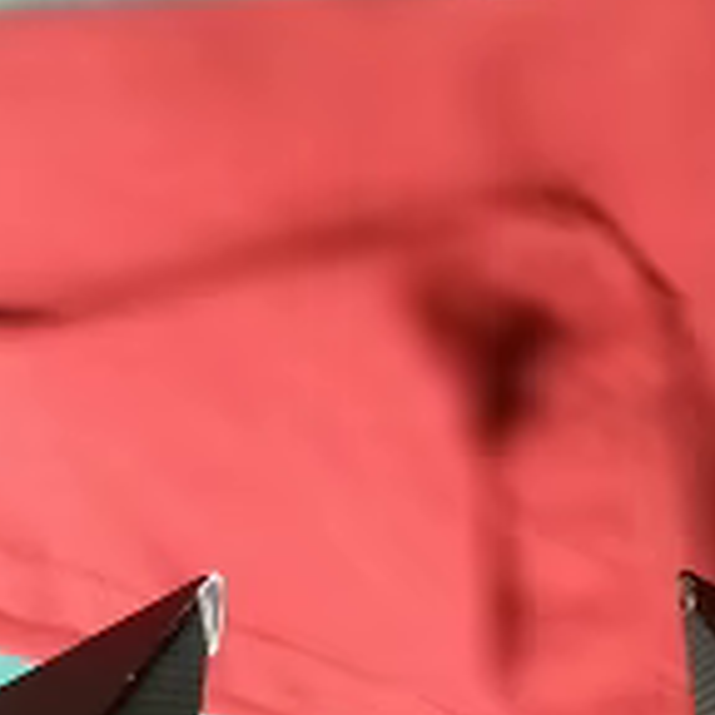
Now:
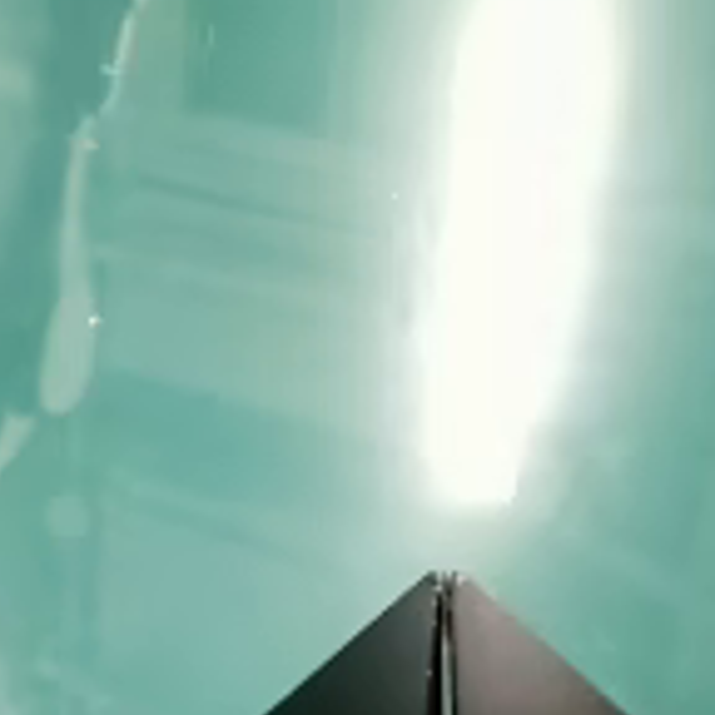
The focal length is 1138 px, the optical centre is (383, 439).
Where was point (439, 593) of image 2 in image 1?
on the gripper
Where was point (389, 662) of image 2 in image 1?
on the gripper
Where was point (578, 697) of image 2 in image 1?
on the gripper
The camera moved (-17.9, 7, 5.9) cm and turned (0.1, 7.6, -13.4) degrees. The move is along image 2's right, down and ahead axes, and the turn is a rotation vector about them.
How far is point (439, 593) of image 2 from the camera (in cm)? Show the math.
In image 1: it moves with the camera, so can't triangulate
Depth ≈ 16.1 cm
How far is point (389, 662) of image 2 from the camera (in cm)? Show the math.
In image 1: it moves with the camera, so can't triangulate
Depth ≈ 13.5 cm
